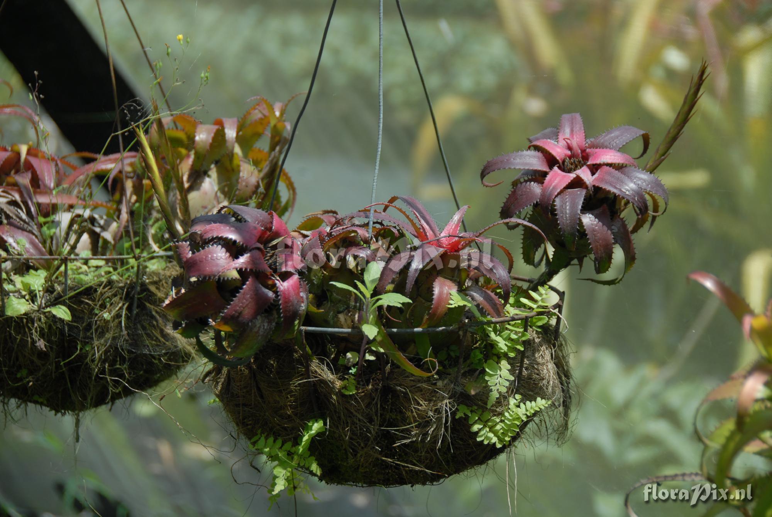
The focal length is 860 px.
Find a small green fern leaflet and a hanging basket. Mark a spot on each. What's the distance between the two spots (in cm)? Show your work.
Small green fern leaflet: at (501, 423), depth ≈ 87.2 cm
Hanging basket: at (385, 414), depth ≈ 87.3 cm
Offset across the image ≈ 11.8 cm
Depth offset = 87.3 - 87.2 = 0.1 cm
Straight-line distance = √(offset across the image² + depth offset²) = √(11.8² + 0.1²) = 11.8 cm
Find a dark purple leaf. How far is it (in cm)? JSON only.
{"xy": [232, 233], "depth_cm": 78.3}
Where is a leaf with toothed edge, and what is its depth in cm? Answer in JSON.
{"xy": [514, 163], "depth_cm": 89.7}
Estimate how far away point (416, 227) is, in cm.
86.7
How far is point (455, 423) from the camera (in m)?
0.89
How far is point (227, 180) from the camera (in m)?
1.17
